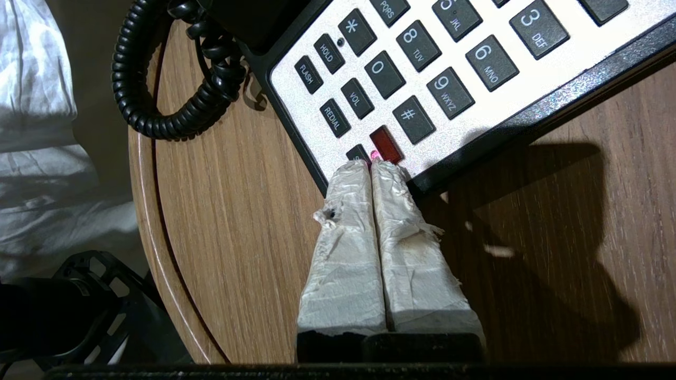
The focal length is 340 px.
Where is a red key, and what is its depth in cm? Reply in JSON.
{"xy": [386, 145], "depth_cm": 12.7}
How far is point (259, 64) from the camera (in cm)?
15.5
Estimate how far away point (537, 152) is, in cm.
13.8
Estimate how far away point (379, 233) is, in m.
0.093
